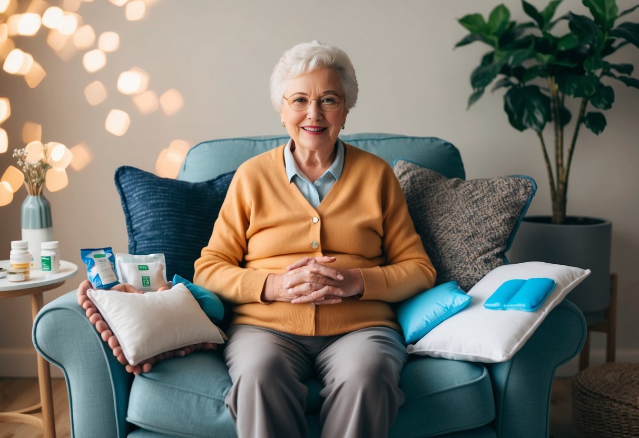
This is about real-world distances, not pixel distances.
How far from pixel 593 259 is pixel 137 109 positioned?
198cm

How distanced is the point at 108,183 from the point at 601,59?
2080mm

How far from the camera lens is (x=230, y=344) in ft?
4.84

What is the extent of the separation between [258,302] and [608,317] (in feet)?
5.29

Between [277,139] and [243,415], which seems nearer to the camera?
[243,415]

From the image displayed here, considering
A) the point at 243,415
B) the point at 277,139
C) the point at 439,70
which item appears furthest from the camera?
the point at 439,70

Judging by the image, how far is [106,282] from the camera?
1542mm

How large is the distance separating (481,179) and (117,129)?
62.0 inches

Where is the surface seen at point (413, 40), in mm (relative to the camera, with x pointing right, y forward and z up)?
(406, 2432, 769)

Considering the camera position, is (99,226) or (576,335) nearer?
(576,335)

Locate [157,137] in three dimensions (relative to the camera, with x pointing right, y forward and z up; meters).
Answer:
(-0.71, 2.49, 0.36)

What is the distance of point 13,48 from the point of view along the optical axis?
2414 mm

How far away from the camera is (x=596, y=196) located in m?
2.51

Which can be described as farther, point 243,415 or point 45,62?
point 45,62

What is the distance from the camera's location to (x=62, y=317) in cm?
132

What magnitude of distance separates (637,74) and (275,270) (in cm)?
187

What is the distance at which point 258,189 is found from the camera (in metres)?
1.65

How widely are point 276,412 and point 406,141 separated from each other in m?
1.17

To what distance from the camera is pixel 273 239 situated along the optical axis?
1602 millimetres

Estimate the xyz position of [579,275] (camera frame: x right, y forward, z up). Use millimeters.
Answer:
(696, 1509, -150)

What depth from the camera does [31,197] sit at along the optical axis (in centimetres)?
199

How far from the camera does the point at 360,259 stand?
1618 mm

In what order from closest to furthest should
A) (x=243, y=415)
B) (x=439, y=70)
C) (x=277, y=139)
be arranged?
(x=243, y=415) → (x=277, y=139) → (x=439, y=70)
